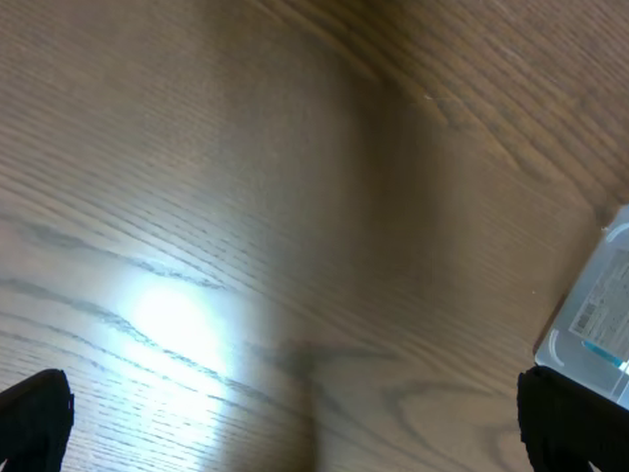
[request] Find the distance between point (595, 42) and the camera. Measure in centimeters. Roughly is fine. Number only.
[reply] 34
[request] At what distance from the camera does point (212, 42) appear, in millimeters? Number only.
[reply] 282
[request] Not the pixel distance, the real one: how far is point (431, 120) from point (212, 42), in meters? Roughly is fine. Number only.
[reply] 0.17
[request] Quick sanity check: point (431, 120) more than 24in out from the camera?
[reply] No
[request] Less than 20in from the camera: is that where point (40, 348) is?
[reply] Yes
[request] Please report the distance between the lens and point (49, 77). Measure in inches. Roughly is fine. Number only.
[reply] 11
